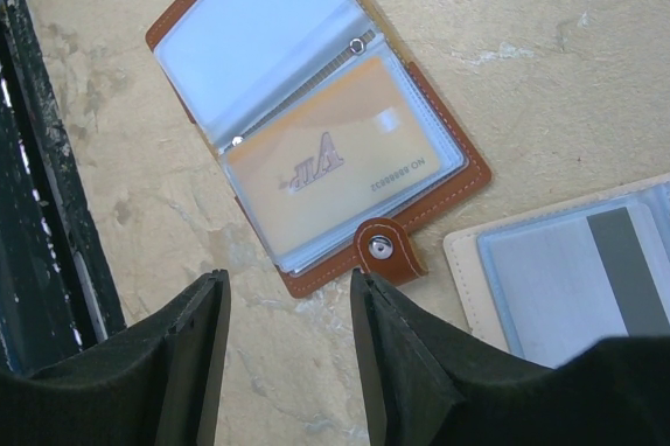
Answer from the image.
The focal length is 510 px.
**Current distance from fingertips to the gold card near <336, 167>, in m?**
0.081m

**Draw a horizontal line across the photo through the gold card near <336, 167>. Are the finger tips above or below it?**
below

